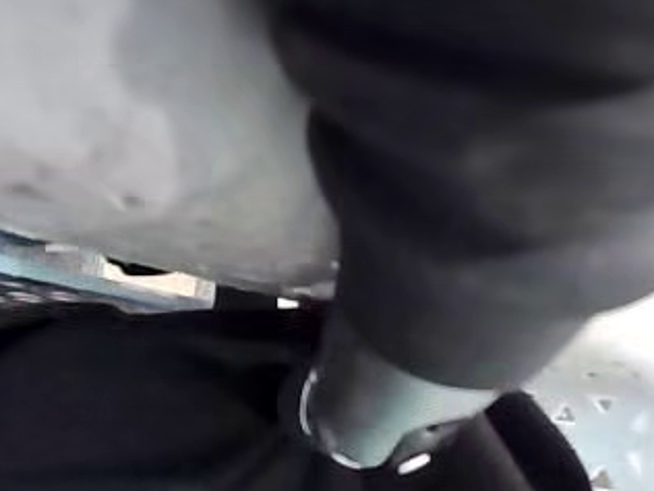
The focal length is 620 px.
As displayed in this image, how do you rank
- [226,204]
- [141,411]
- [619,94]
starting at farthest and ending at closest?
[141,411] > [226,204] > [619,94]

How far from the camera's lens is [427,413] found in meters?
0.086

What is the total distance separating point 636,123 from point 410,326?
29 mm

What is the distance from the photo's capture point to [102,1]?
5.8cm

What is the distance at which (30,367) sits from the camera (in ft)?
0.336

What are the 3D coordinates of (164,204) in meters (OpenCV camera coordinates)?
(-0.020, -0.005, 0.077)

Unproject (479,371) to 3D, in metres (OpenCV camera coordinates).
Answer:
(0.018, 0.015, 0.078)

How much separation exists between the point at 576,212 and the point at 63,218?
5.9cm

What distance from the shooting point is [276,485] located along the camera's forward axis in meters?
0.102

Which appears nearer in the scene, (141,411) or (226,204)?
(226,204)

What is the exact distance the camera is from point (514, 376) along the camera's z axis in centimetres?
8.1

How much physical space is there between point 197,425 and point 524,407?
6.7cm

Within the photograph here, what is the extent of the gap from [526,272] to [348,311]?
2.2 centimetres

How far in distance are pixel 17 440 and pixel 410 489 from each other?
0.220 ft

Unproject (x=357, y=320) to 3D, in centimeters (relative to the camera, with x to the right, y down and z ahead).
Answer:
(0.4, 0.9, 7.9)

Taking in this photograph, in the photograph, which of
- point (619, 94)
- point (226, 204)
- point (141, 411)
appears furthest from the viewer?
point (141, 411)

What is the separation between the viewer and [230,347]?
11.3 centimetres

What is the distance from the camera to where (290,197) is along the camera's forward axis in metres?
0.077

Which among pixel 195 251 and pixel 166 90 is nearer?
pixel 166 90

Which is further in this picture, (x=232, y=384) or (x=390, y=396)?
(x=232, y=384)

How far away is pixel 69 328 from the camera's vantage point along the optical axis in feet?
0.363

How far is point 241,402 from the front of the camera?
0.350 feet

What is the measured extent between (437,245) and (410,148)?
0.011 metres
